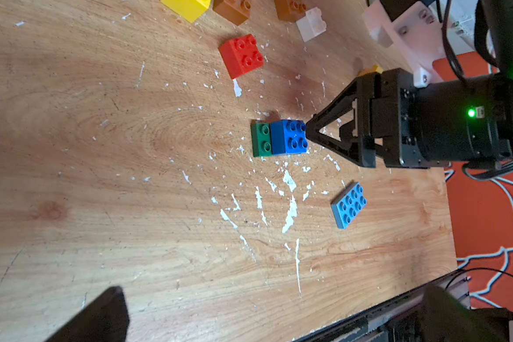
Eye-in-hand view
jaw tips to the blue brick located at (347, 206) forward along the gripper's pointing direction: 239 mm
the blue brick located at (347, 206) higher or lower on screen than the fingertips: Higher
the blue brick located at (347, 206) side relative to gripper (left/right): Right
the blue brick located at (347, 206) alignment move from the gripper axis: Right: 99 mm, down: 164 mm
